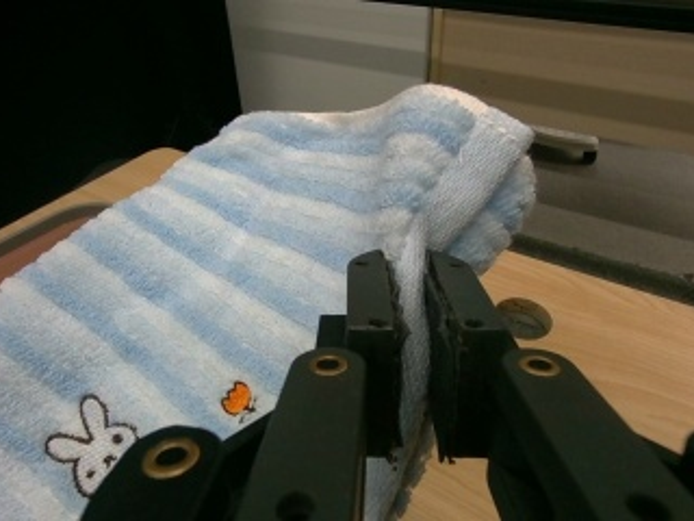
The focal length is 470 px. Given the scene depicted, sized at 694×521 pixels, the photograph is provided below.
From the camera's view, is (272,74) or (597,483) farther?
(272,74)

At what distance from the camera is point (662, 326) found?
0.384 m

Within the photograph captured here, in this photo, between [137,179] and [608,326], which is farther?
[137,179]

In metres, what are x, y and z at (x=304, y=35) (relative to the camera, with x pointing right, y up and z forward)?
(-0.130, 0.696, 1.461)

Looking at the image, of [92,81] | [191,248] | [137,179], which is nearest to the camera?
[191,248]

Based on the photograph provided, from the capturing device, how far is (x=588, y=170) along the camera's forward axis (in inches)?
65.79

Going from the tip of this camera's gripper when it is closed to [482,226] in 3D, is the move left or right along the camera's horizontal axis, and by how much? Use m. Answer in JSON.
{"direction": "right", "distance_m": 0.026}

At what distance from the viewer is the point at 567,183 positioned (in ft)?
5.290

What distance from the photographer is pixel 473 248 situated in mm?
131

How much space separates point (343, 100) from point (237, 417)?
1.515 meters

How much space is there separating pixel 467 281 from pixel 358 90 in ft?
4.884

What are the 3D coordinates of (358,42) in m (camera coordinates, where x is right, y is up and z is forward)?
(0.036, 0.643, 1.385)

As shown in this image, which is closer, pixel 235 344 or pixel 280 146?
pixel 235 344

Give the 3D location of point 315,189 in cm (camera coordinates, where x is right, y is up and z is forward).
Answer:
(-1.2, 2.6, 17.6)

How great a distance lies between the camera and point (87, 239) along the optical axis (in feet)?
0.544

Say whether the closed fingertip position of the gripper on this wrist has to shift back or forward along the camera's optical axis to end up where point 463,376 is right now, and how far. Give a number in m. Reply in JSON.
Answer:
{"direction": "back", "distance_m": 0.037}

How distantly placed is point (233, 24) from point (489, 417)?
173.6 cm

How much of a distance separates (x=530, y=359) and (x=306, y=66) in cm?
159.5

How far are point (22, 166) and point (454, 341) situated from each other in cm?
167.2

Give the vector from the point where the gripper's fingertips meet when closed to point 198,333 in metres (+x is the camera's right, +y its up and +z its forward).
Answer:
(-0.058, -0.016, 0.032)

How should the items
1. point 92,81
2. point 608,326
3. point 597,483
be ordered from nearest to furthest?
point 597,483 → point 608,326 → point 92,81

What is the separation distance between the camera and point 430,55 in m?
1.334

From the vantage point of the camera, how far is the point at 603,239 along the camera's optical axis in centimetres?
137.5

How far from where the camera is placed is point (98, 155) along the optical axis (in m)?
1.582

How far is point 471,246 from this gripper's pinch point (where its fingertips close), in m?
0.031

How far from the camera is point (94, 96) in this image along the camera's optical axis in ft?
4.885

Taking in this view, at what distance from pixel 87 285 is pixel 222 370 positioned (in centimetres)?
6.0
